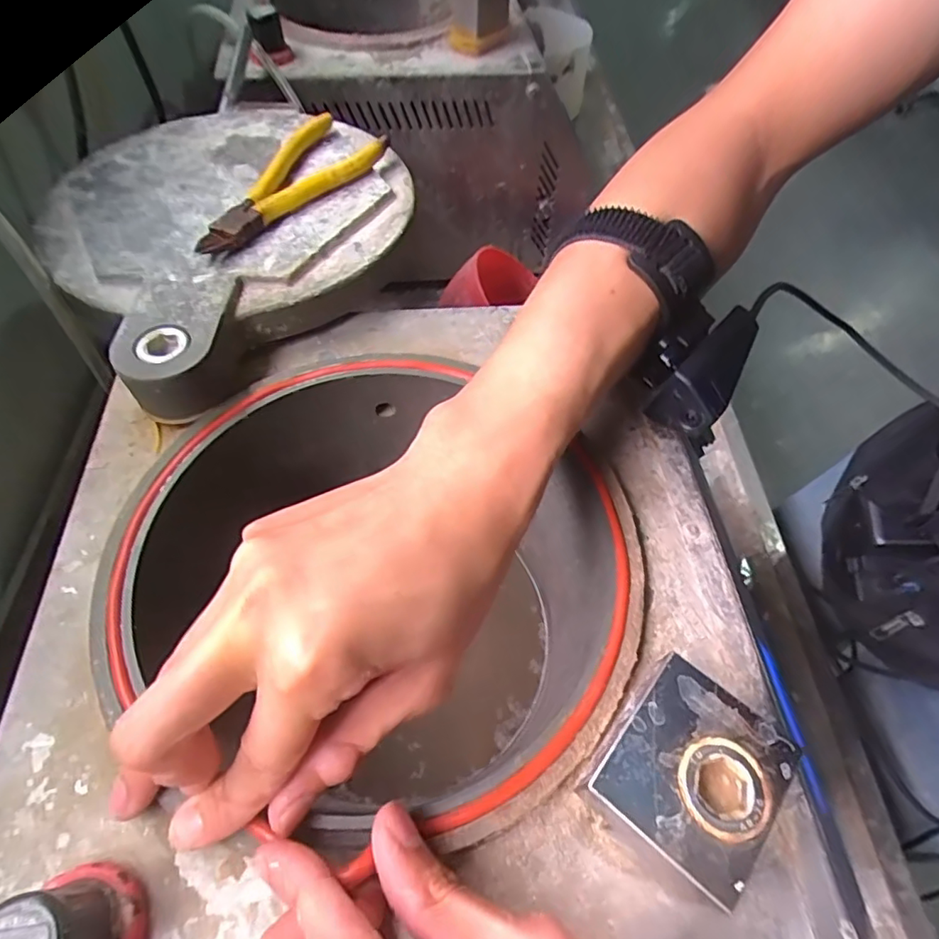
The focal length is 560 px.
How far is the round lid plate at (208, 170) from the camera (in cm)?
34.6
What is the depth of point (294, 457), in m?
0.232
